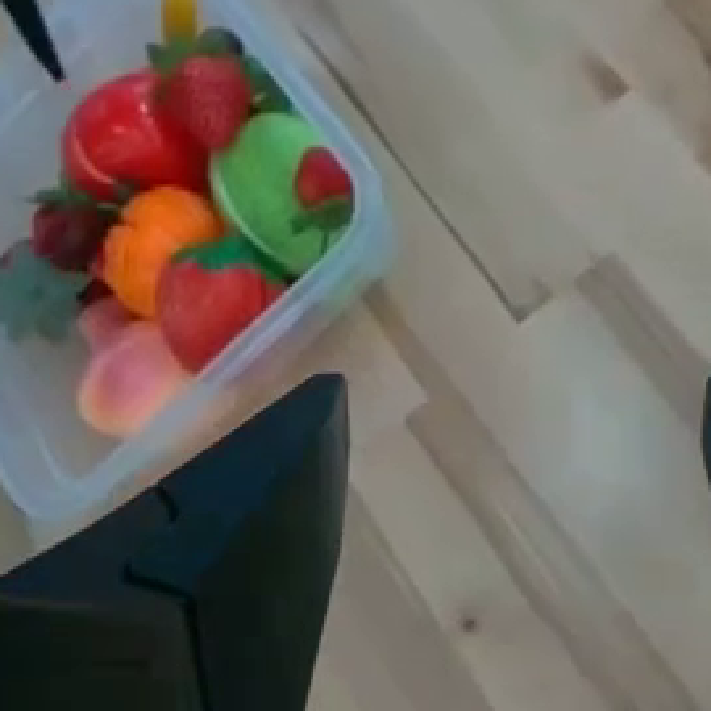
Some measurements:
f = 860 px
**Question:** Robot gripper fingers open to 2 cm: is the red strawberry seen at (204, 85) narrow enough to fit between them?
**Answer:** No.

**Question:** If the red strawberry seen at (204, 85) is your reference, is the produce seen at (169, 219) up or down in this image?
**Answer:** down

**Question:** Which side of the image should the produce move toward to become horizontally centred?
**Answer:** right

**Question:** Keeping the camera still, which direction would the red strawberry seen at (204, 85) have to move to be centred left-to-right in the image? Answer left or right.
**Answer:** right

